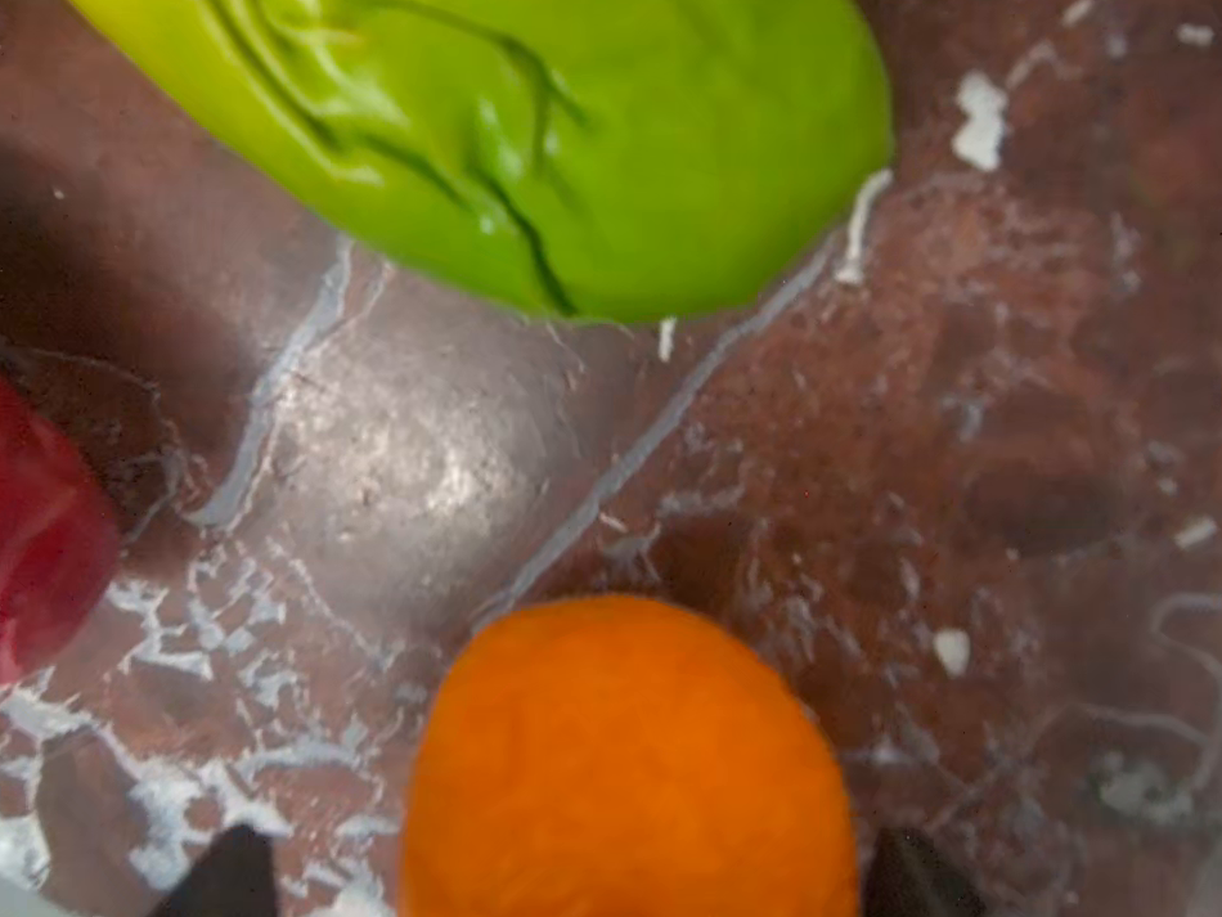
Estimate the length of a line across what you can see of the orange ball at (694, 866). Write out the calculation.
Physical size ≈ 4.9 cm
Edge pixels: (401, 866), (854, 866)
Size in pixels = 854 - 401 = 453 px
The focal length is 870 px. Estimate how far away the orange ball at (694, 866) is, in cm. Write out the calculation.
Depth = focal length · physical size / size in pixels = 870 · 4.9 / 453 = 9.4 cm
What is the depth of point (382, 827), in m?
0.124
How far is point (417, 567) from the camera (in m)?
0.116
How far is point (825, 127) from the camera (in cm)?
7.2
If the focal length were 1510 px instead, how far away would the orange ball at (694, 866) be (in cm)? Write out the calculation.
Depth = focal length · physical size / size in pixels = 1510 · 4.9 / 453 = 16.3 cm
